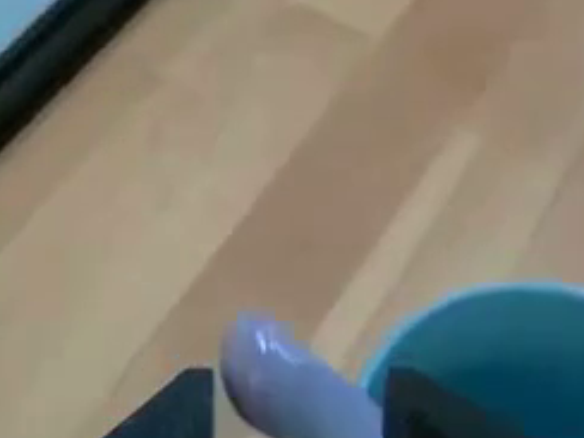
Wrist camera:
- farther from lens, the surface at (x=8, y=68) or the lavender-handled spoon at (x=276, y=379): the surface at (x=8, y=68)
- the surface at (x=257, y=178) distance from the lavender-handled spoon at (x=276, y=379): 19.4 centimeters
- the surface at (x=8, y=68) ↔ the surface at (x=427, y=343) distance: 21.3 centimeters
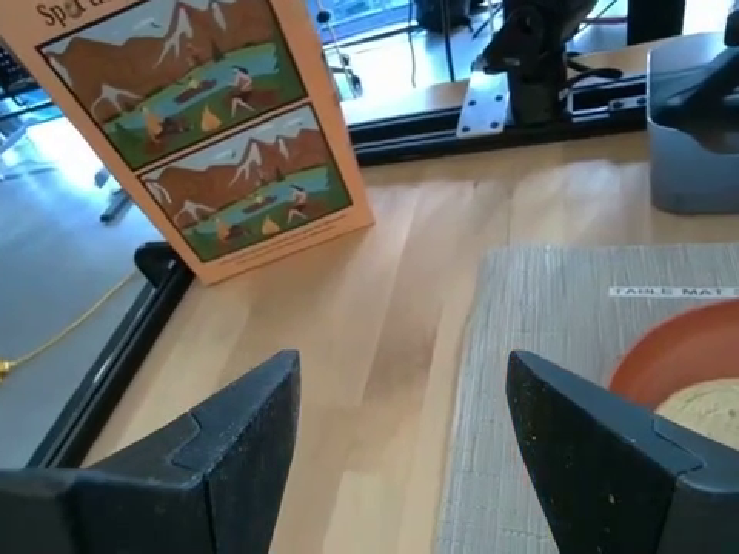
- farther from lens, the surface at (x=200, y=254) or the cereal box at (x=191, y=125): the surface at (x=200, y=254)
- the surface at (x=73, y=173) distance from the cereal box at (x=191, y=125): 360.7 centimeters
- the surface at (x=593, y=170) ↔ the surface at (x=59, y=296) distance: 250.8 centimeters
